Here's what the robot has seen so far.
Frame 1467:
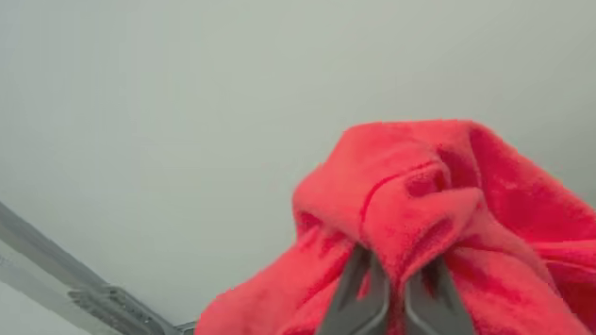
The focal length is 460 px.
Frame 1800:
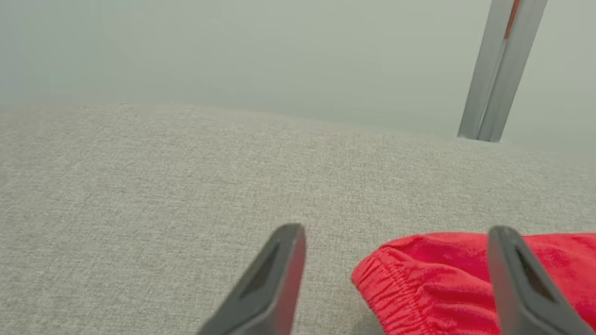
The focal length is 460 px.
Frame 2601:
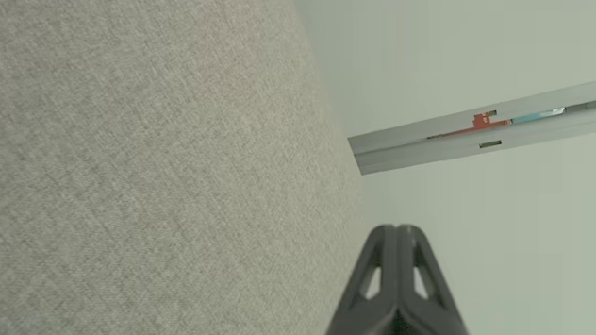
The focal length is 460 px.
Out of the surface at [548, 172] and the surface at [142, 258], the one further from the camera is the surface at [548, 172].
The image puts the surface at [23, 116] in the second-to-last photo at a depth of forty-three centimetres.
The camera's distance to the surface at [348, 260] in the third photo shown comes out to thirty-six centimetres.
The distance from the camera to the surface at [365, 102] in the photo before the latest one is seventy-four centimetres.
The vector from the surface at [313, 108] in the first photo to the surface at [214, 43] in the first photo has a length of fourteen centimetres.
